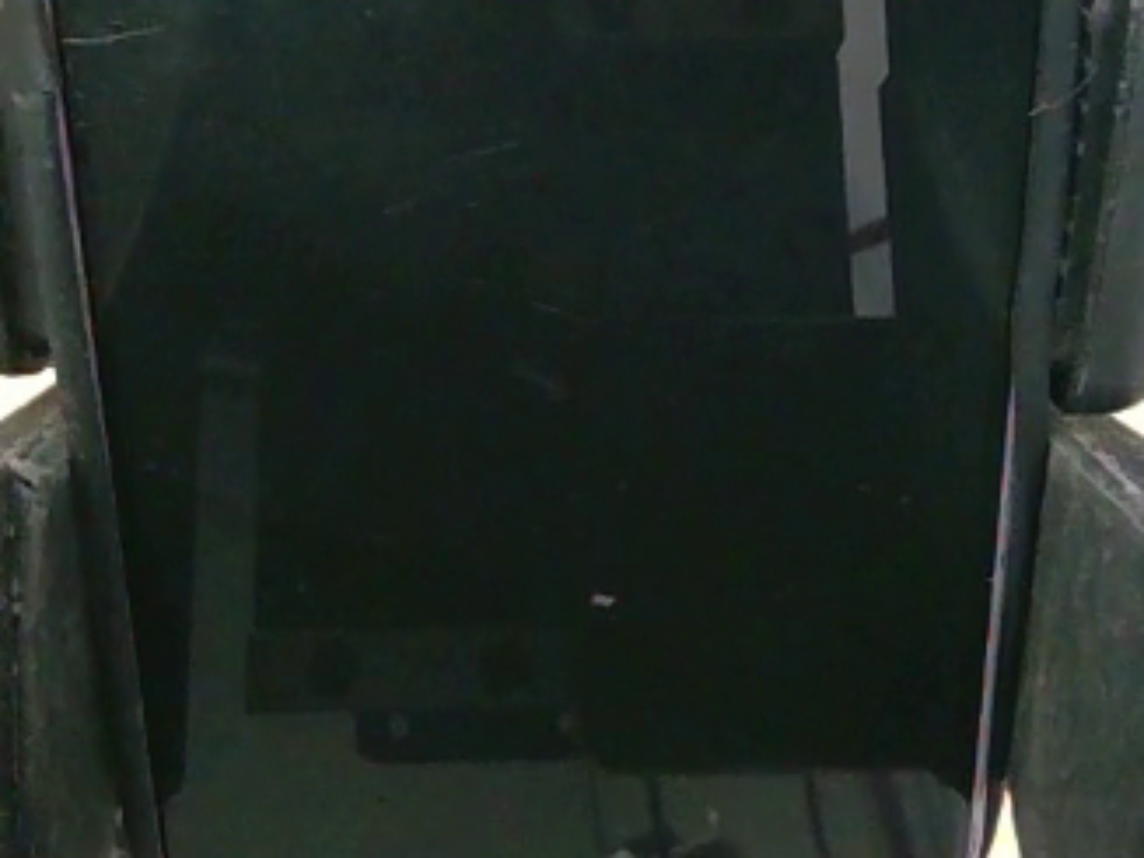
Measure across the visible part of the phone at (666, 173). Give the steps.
Physical size: about 7.2 cm
Edges: (36, 173), (1065, 173)
Apparent size = 1065 - 36 = 1029 px
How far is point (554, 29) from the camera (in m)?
0.102
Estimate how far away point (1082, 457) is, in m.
0.112
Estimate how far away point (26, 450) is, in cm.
11.2
